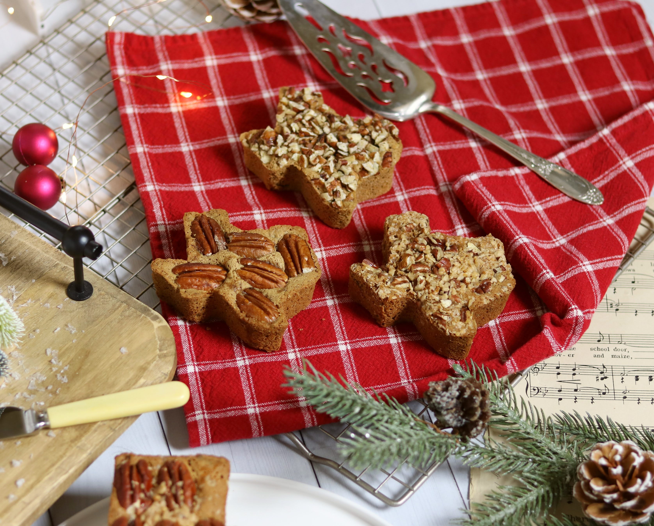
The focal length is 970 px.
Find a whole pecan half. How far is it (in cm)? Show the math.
Location: (199, 275)
Opposite edges: (173, 273), (226, 276)
Apparent size = sqrt((226 - 173)^2 + (276 - 273)^2) = 53 px
Actual size ≈ 3.2 cm
Distance from the camera = focal length * actual size / apparent size = 970 * 3.2 / 53 = 58.6 cm
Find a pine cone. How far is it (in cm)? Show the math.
Location: (460, 405)
Opposite edges: (429, 384), (487, 423)
Apparent size = sqrt((487 - 429)^2 + (423 - 384)^2) = 70 px
Actual size ≈ 3.8 cm
Distance from the camera = focal length * actual size / apparent size = 970 * 3.8 / 70 = 52.7 cm
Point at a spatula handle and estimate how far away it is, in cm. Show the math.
Location: (529, 159)
Opposite edges: (426, 103), (602, 201)
Apparent size = sqrt((602 - 426)^2 + (201 - 103)^2) = 201 px
Actual size ≈ 13.7 cm
Distance from the camera = focal length * actual size / apparent size = 970 * 13.7 / 201 = 66.1 cm
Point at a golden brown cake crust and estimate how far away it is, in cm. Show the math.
Location: (241, 286)
Opposite edges: (153, 271), (314, 288)
Apparent size = sqrt((314 - 153)^2 + (288 - 271)^2) = 162 px
Actual size ≈ 9.6 cm
Distance from the camera = focal length * actual size / apparent size = 970 * 9.6 / 162 = 57.5 cm
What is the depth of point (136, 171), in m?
0.634
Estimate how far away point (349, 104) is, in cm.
69.2
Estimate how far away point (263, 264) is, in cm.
57.7
